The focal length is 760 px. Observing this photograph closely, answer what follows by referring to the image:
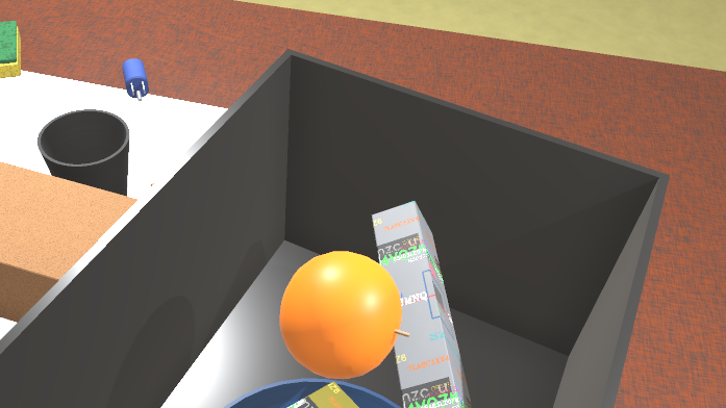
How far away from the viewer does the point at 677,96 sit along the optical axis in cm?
100.6

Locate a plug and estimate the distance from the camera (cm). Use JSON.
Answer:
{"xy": [135, 78], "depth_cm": 87.4}

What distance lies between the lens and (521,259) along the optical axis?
0.636 m

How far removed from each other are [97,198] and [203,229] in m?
0.149

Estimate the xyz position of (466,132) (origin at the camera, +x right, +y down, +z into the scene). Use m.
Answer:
(0.078, -0.054, 0.578)

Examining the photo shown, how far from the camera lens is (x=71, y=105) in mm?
873

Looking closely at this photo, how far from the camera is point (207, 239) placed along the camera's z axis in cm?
57.7

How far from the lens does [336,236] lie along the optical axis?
0.715 metres

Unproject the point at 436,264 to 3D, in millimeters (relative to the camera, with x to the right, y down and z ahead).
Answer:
(56, 46, 582)

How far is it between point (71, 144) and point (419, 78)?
17.46 inches

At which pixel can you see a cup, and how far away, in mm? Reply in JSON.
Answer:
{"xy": [88, 146], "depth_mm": 760}

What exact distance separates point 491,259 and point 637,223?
0.134m

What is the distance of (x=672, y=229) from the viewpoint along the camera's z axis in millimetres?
825

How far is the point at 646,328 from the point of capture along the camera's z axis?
72.4 cm

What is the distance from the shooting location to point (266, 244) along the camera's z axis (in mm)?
705

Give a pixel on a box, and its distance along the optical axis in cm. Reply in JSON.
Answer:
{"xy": [430, 331], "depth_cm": 51.0}

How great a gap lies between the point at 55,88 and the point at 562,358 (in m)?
0.645
